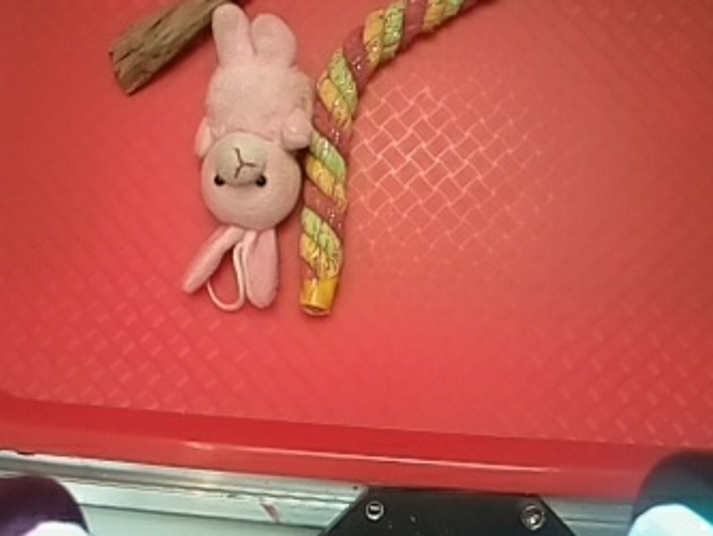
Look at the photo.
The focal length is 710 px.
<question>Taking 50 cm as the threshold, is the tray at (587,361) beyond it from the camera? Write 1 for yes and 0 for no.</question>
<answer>0</answer>
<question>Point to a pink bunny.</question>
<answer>(247,149)</answer>
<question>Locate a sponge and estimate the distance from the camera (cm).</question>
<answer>Not in view</answer>
